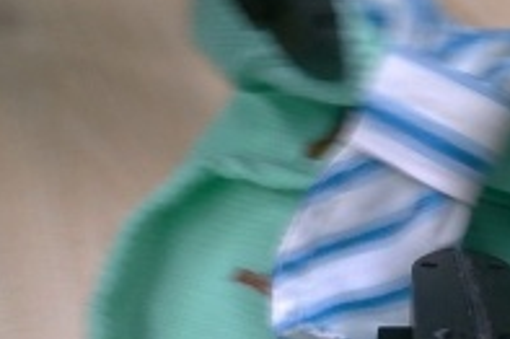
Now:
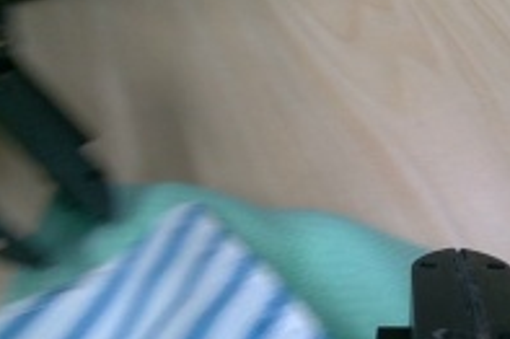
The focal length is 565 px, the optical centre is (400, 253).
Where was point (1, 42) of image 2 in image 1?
out of view
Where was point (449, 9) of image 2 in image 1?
out of view
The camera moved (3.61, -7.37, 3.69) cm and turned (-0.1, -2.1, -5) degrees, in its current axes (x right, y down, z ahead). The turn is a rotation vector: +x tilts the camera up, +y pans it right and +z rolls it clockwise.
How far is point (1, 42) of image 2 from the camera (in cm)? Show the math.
In image 1: out of view, so can't triangulate
Estimated depth ~ 13.9 cm
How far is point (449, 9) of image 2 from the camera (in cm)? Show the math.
In image 1: out of view, so can't triangulate
Estimated depth ~ 22.7 cm
